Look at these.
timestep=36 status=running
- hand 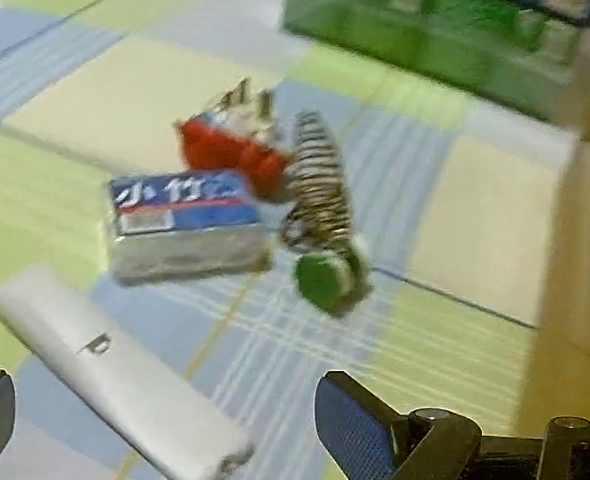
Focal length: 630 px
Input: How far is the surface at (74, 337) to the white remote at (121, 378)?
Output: 1.2 inches
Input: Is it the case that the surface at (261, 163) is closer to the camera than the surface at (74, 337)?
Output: no
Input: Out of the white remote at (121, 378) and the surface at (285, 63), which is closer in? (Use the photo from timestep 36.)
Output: the white remote at (121, 378)
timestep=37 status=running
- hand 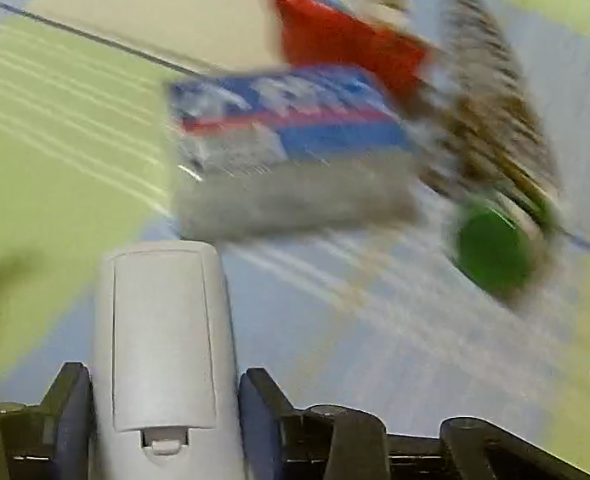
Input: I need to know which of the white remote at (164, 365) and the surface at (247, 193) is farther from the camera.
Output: the surface at (247, 193)
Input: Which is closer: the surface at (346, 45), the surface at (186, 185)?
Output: the surface at (186, 185)
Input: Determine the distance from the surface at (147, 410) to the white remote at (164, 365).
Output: 0.4 inches
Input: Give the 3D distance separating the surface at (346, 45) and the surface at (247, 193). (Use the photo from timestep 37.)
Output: 3.2 inches
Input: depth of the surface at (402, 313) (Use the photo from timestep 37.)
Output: 7.8 inches
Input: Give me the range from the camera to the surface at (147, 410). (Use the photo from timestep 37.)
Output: 4.8 inches
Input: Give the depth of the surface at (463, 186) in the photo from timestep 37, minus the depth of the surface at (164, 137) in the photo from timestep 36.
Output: -7.4 inches
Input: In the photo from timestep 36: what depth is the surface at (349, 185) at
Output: 16.4 inches
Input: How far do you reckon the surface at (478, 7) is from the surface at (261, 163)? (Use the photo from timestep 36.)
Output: 10.0 inches
